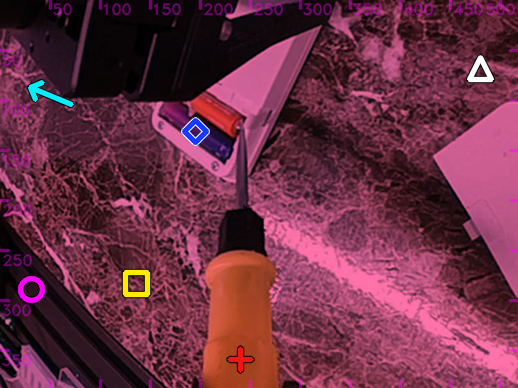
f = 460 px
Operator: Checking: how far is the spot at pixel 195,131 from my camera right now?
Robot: 186 millimetres
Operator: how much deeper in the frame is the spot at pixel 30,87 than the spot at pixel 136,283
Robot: 53 millimetres
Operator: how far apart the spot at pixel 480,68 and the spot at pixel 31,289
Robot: 316 millimetres
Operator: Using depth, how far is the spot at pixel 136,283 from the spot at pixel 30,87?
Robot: 166 millimetres
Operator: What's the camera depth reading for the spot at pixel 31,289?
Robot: 307 millimetres
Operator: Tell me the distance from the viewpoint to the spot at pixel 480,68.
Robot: 139 millimetres
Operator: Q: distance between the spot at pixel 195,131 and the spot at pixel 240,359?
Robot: 113 millimetres
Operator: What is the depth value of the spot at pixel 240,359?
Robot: 93 millimetres
